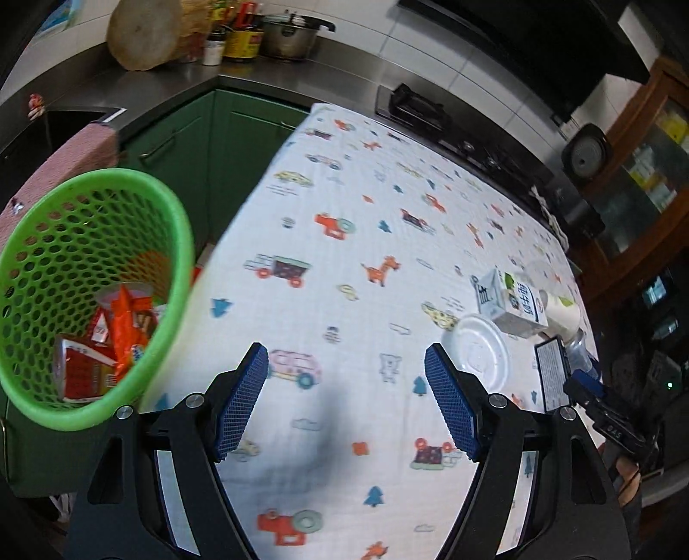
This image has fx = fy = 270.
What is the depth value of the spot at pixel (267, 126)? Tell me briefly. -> 61.3 centimeters or so.
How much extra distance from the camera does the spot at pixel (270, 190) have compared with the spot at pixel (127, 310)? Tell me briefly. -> The spot at pixel (270, 190) is farther by 7.8 centimeters.
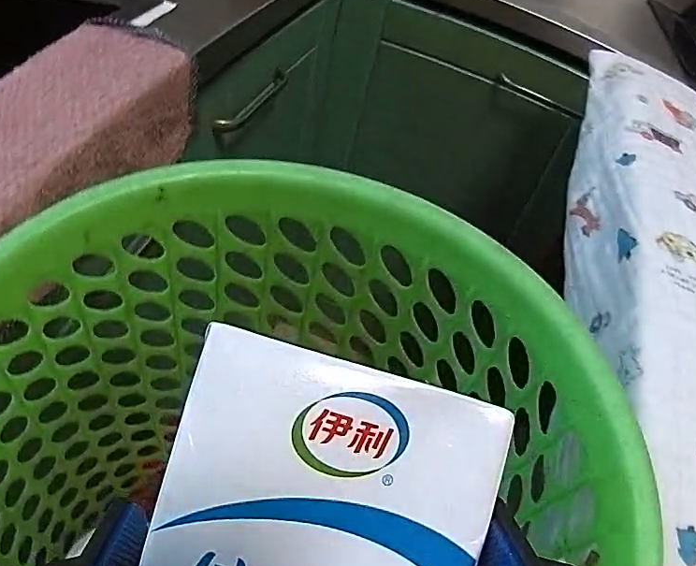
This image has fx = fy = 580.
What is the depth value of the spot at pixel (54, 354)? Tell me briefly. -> 22.5 centimeters or so.
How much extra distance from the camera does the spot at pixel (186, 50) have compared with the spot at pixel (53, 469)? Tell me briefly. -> The spot at pixel (186, 50) is farther by 11.6 centimeters.
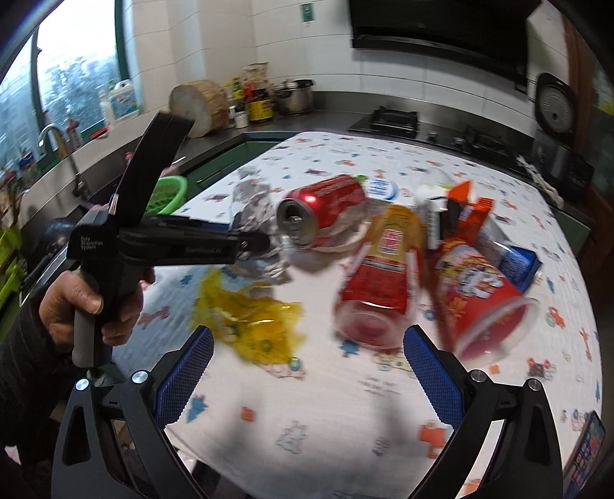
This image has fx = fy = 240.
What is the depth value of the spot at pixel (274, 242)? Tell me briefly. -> 22.6 centimeters or so.
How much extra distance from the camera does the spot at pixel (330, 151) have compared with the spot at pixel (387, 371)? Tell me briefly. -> The spot at pixel (330, 151) is farther by 37.5 centimeters.
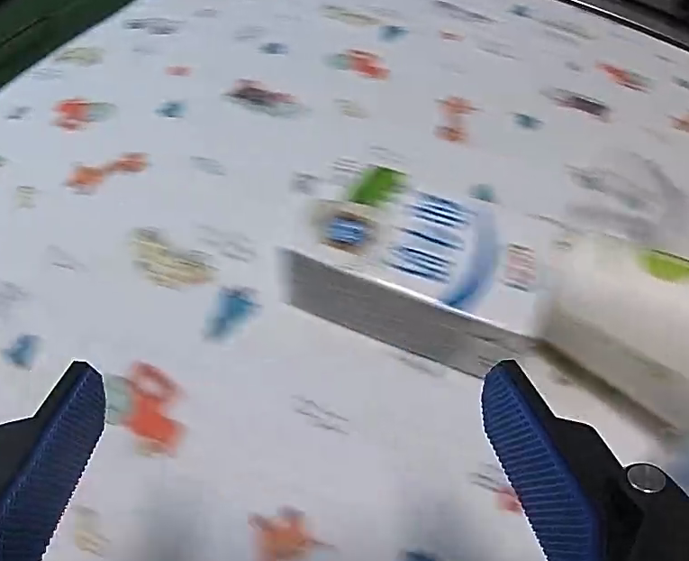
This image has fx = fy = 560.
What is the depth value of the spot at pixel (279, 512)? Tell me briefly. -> 19.9 centimeters or so.
